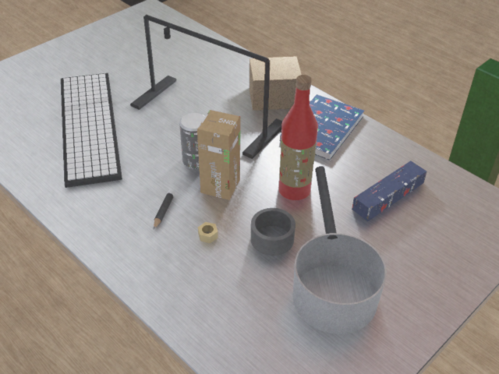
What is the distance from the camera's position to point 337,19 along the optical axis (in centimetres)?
391.5

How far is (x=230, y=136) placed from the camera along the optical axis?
1.336 m

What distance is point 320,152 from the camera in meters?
1.559

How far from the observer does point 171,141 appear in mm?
1601

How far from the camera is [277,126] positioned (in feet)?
5.348

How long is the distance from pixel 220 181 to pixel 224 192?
32mm

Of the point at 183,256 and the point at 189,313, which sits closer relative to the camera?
the point at 189,313

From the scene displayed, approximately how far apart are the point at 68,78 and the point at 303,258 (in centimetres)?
89.9

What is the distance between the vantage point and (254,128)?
1.643 meters

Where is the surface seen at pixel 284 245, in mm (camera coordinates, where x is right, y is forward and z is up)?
(71, 1323, -119)

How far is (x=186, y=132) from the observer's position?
4.762ft

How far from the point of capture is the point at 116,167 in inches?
59.38

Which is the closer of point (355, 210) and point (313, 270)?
point (313, 270)

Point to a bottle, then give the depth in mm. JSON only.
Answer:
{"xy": [298, 145], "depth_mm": 1345}

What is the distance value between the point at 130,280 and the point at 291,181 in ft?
1.336

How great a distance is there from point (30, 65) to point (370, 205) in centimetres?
106.6

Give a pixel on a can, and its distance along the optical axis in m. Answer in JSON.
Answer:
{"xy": [190, 139], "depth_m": 1.460}

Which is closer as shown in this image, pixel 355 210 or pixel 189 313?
pixel 189 313

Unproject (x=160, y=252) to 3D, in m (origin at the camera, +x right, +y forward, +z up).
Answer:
(-0.185, 1.339, -0.137)
